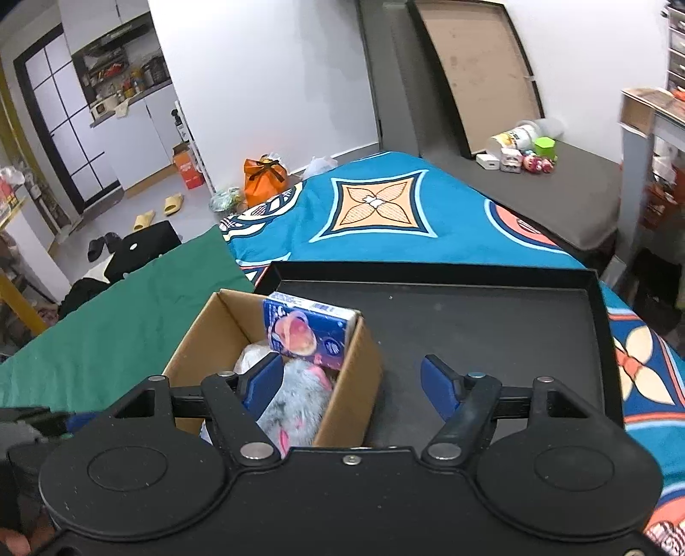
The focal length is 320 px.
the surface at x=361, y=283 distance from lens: 15.0 in
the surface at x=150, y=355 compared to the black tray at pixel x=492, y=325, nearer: The black tray at pixel x=492, y=325
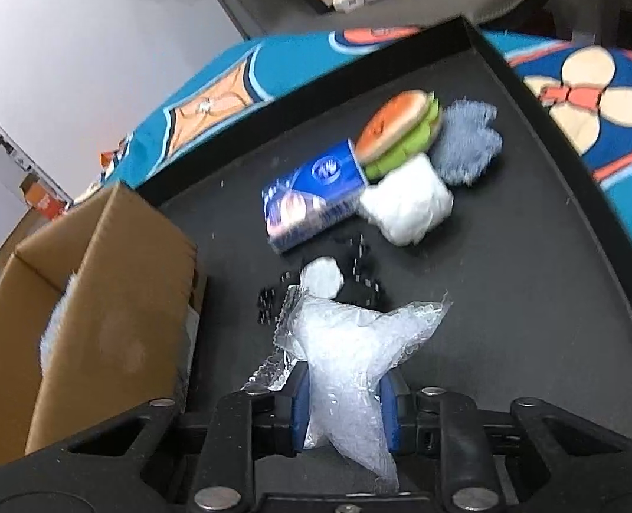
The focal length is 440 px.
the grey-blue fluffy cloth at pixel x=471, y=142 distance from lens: 8.7 in
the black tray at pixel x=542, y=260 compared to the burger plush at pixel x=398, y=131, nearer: The black tray
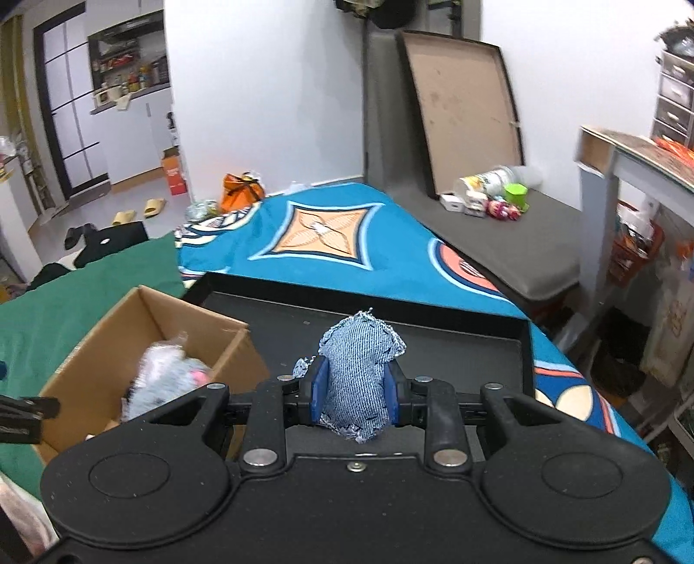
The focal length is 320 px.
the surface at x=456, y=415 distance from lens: 2.9 in
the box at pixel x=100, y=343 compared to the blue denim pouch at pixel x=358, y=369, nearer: The blue denim pouch
